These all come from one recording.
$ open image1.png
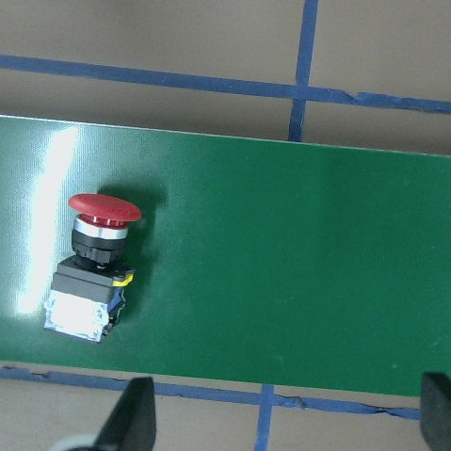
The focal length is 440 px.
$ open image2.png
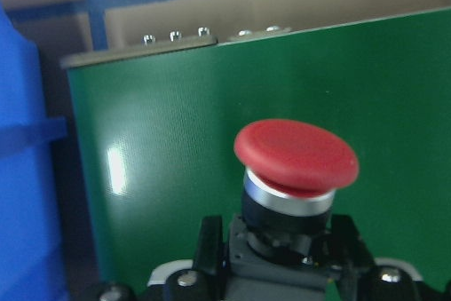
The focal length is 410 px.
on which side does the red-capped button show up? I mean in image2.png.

Right

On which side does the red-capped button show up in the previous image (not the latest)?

Left

